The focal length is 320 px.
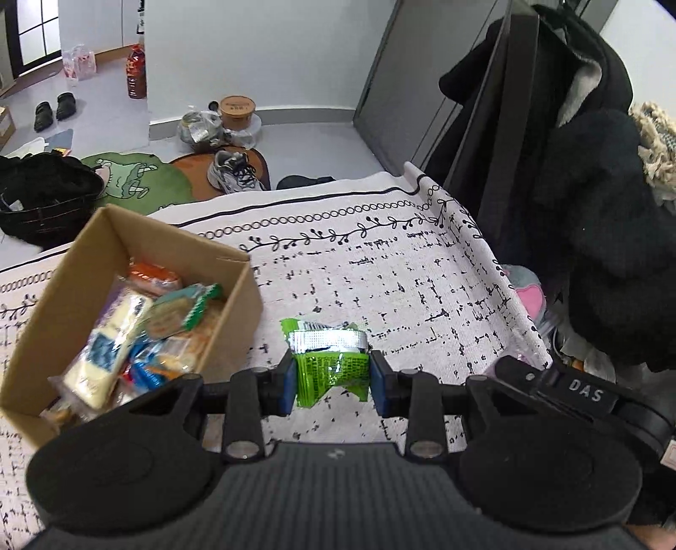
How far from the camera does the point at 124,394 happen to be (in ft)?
0.692

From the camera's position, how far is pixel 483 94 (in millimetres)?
340

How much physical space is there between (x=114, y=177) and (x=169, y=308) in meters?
1.026

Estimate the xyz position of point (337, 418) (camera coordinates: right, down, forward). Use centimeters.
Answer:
(0.2, 12.4, 26.9)

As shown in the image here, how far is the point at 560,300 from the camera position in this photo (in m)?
0.404

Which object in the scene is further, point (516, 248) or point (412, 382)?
point (516, 248)

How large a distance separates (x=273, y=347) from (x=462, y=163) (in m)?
0.361

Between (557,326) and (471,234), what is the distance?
0.220 metres

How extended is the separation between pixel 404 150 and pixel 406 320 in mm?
996

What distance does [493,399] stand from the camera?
0.084 meters

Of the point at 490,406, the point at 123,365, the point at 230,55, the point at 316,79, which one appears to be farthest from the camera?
the point at 316,79

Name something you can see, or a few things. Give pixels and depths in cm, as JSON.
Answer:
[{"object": "green snack packet", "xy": [328, 360], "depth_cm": 13.5}, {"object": "open cardboard box", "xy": [236, 312], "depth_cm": 21.0}]

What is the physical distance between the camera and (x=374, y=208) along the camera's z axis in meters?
0.396

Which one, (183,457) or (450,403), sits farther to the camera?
(450,403)

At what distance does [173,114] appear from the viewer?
101.3 centimetres

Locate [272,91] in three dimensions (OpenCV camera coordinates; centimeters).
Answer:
(-26.0, -78.9, 111.1)

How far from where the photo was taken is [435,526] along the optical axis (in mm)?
38

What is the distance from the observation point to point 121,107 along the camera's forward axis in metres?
1.095
